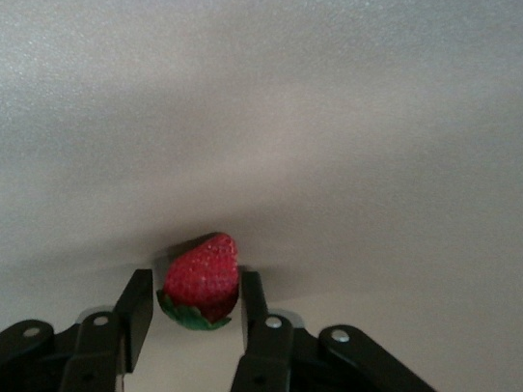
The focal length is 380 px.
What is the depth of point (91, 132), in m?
0.142
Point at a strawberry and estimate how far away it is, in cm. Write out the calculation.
Position in the image: (198, 295)
Endpoints: (184, 325), (227, 235)
Size in the image = √((227 - 184)² + (325 - 235)²) = 100 px
True size ≈ 3.8 cm
Depth = focal length × true size / size in the image = 380 × 3.8 / 100 = 14.4 cm
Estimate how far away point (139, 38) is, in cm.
13.1
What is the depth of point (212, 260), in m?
0.143
